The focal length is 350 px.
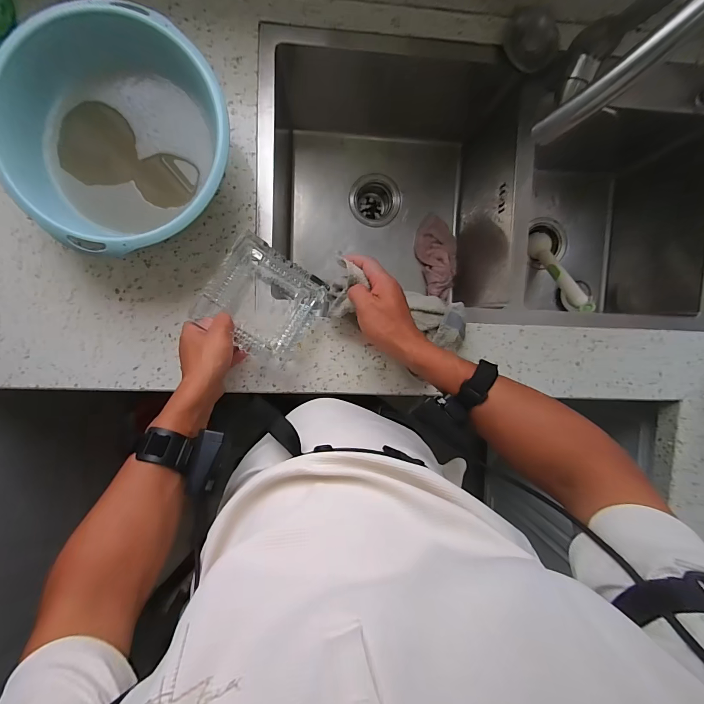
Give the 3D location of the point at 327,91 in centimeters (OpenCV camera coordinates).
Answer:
(-5.8, -58.9, 79.6)

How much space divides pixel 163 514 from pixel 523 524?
0.408 meters

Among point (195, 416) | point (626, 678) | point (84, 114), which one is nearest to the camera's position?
point (626, 678)

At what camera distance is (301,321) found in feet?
1.716

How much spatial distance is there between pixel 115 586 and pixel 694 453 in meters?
0.894

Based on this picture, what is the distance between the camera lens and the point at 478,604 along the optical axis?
0.220 meters

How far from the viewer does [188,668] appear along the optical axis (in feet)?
0.623

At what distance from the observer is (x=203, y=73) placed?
40.0 cm

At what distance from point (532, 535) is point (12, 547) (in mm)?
800

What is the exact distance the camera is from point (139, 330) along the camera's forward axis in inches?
20.41

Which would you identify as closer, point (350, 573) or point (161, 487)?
point (350, 573)

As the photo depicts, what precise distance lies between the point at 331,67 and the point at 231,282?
596 mm

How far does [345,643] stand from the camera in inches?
7.92

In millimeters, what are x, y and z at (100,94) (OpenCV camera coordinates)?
(-332, -338, 450)

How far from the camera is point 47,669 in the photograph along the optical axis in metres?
0.218

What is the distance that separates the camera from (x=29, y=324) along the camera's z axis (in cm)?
49.4

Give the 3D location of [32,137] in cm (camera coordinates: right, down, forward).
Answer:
(-40.0, -26.7, 42.3)

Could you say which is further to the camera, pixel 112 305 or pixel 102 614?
pixel 112 305

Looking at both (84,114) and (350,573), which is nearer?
(350,573)

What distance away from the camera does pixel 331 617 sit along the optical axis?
221 mm

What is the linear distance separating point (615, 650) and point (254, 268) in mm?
522

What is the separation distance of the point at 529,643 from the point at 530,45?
0.730m

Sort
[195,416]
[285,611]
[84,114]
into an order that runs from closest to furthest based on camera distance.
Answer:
[285,611], [195,416], [84,114]
